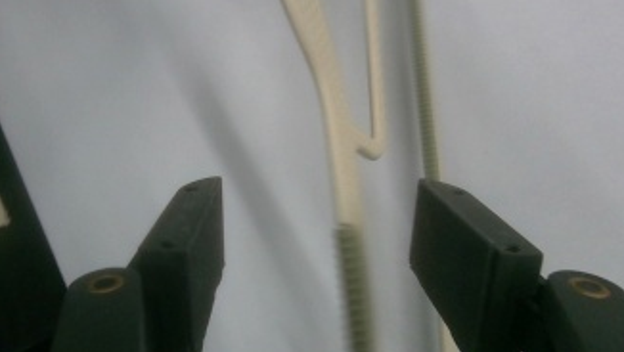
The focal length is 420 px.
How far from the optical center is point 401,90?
0.208 meters

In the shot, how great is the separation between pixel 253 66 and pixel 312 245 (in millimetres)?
94

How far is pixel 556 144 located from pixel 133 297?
204mm

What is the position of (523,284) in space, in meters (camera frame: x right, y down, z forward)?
(0.036, 0.019, 0.074)

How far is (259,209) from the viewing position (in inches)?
7.40

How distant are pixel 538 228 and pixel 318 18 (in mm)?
144

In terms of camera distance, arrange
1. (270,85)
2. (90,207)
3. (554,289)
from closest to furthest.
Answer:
1. (554,289)
2. (90,207)
3. (270,85)

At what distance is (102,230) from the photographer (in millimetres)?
182

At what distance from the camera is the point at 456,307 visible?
0.084m

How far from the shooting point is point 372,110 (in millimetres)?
204

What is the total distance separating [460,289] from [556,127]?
15.7cm

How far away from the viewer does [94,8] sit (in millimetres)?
214

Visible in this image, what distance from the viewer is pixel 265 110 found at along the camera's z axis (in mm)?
202

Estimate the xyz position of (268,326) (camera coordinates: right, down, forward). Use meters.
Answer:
(-0.018, 0.064, 0.175)

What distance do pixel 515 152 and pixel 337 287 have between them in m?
0.105

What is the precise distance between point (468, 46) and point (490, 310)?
0.174 metres

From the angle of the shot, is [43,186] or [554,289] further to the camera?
[43,186]

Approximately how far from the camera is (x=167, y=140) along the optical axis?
0.195 meters

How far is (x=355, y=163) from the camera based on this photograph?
0.642ft

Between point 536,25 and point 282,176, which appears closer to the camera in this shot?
point 282,176

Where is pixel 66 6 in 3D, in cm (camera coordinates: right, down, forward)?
(-13.2, -9.1, 21.4)

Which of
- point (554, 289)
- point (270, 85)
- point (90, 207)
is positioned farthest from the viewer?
point (270, 85)
